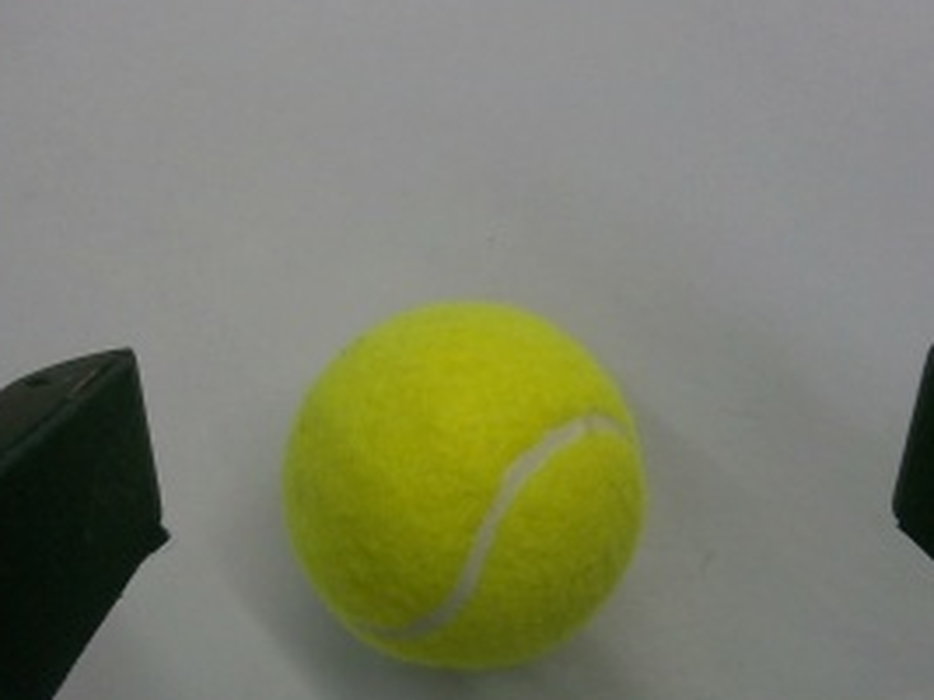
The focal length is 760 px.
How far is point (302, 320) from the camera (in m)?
0.197
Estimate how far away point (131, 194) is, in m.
0.216
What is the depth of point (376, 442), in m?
0.121
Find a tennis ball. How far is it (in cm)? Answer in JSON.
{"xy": [463, 470], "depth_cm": 11.6}
